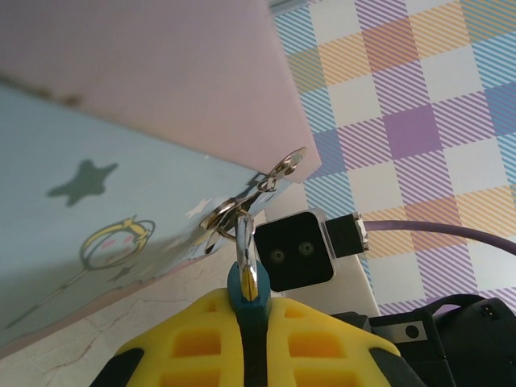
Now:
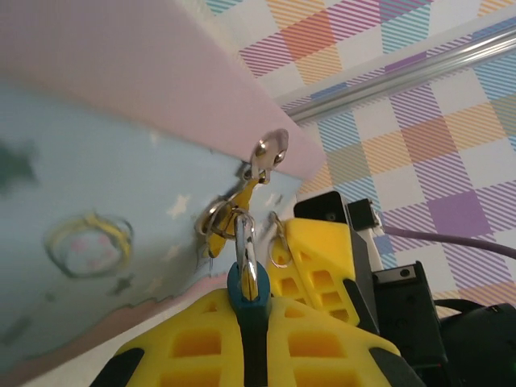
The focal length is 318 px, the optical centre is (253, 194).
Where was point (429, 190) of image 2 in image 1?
[387, 104]
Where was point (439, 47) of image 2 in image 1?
out of view
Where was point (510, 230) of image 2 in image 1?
[460, 146]
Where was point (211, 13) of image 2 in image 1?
out of view
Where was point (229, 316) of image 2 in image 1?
on the gripper
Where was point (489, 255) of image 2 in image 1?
[437, 172]
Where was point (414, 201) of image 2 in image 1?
[370, 116]
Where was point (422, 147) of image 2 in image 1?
[384, 55]
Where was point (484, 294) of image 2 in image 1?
[427, 210]
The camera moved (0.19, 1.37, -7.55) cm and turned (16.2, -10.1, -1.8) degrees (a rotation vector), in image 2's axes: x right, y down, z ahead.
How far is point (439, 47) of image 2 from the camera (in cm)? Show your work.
Same point in image 1: out of view, so can't triangulate
Depth by eye ≈ 67.5 cm
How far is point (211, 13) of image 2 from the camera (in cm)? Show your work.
Same point in image 1: out of view, so can't triangulate
Depth by eye ≈ 50.2 cm
